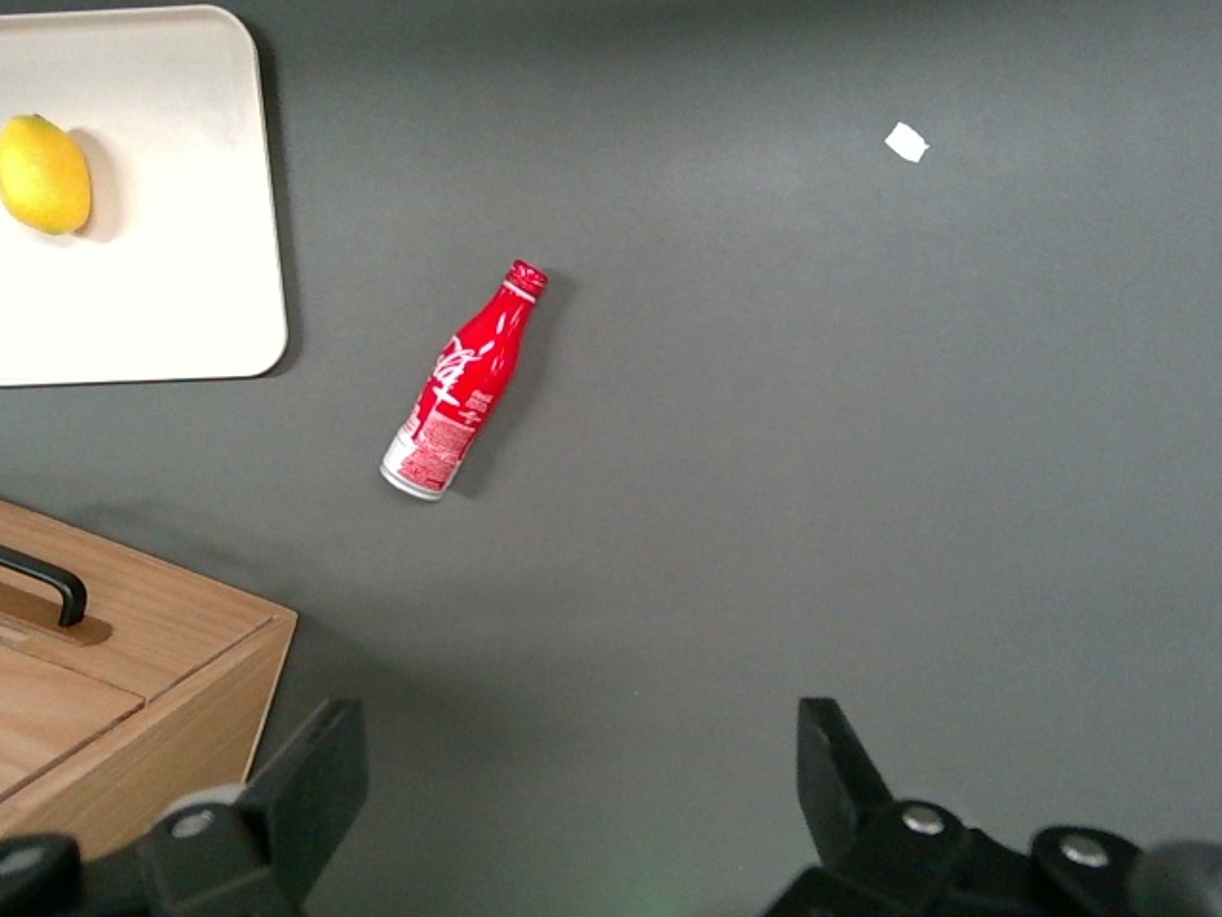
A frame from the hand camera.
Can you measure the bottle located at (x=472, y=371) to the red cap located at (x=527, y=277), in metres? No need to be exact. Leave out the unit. 0.08
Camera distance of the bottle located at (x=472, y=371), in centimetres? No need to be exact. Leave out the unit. 52
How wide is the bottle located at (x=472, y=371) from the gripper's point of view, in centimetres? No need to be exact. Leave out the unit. 5
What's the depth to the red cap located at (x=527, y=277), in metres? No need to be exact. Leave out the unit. 0.53
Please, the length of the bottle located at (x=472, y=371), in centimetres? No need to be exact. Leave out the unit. 19
